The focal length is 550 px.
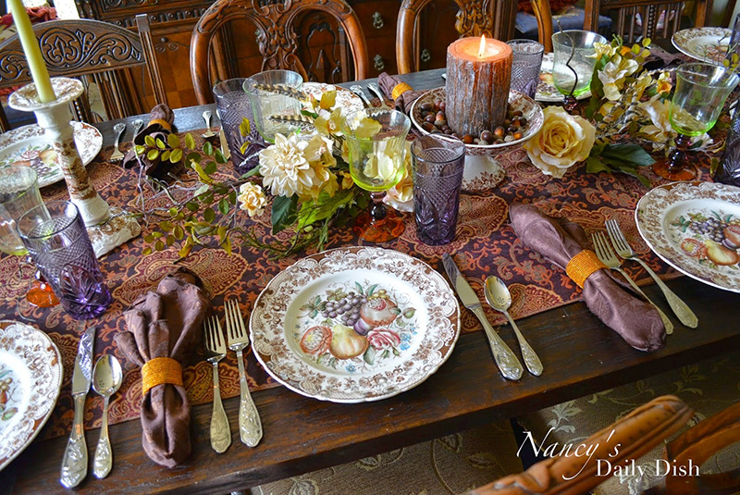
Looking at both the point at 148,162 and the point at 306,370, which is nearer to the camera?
the point at 306,370

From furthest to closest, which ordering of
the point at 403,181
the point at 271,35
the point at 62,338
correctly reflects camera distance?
the point at 271,35
the point at 403,181
the point at 62,338

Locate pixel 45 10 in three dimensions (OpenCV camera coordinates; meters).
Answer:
(-1.32, -0.96, 2.22)

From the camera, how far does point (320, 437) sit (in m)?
0.59

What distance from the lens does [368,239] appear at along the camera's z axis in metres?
0.86

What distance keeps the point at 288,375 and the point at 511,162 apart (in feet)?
2.04

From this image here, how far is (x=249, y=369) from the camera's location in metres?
0.67

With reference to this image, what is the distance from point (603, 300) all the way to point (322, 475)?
1.57ft

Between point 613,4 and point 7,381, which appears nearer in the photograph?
point 7,381

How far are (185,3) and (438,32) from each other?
3.56 feet

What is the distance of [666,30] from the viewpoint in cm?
187

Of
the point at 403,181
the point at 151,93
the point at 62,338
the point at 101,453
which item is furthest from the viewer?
the point at 151,93

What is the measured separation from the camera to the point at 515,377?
0.64m

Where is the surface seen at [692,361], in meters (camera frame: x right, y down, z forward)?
(0.41, 0.14, 0.69)

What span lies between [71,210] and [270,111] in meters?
0.38

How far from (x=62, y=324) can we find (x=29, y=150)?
54 centimetres

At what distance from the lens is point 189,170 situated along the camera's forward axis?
3.42 ft

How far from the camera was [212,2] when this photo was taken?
7.08ft

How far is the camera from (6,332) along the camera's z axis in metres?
0.71

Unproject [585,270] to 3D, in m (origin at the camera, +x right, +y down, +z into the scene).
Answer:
(0.29, 0.03, 0.74)

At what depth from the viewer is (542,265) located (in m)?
0.80

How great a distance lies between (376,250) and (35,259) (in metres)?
0.45
